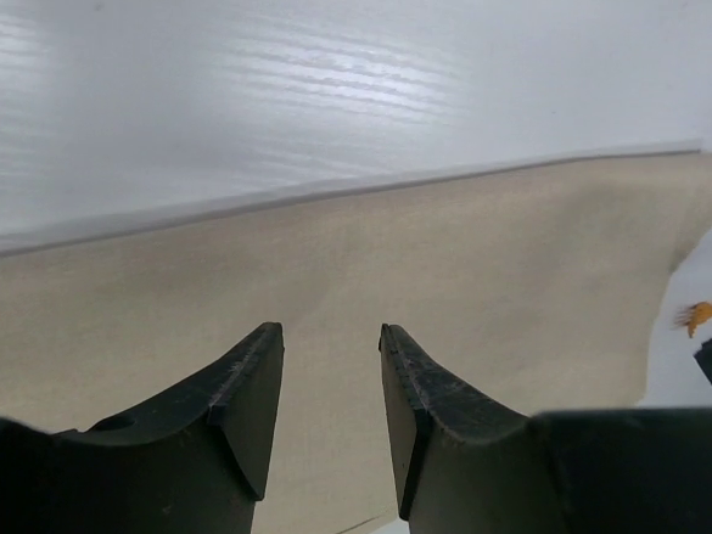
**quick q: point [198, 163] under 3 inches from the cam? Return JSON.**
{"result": false}

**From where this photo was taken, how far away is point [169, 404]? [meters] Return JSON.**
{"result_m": 0.083}

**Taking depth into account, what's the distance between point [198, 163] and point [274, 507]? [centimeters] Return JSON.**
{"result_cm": 21.3}

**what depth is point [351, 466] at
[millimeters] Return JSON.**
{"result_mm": 302}

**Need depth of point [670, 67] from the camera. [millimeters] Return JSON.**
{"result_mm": 287}

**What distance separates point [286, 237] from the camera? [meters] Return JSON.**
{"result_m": 0.221}

